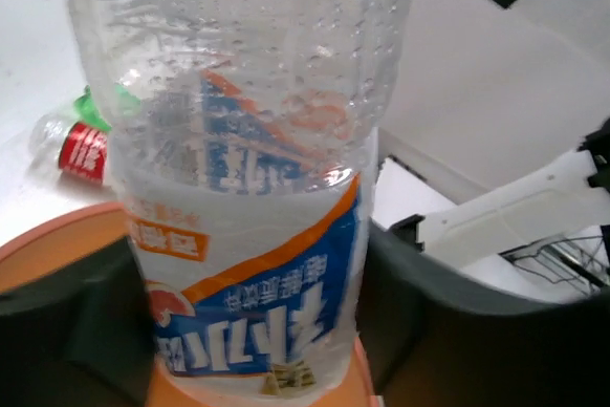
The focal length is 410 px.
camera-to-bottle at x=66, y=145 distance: 46.7 centimetres
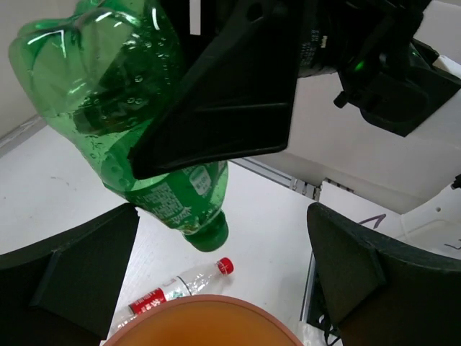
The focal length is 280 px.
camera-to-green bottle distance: 10.7 centimetres
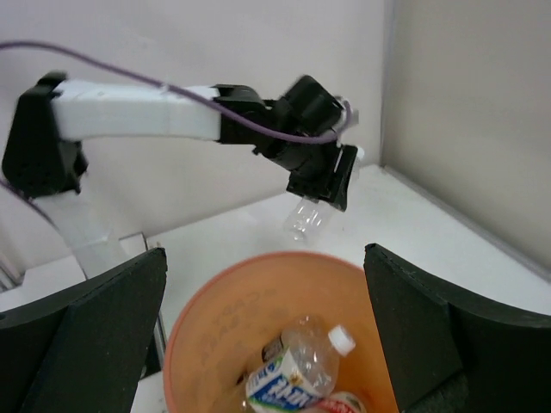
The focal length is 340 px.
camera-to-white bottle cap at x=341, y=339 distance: 37.9 centimetres
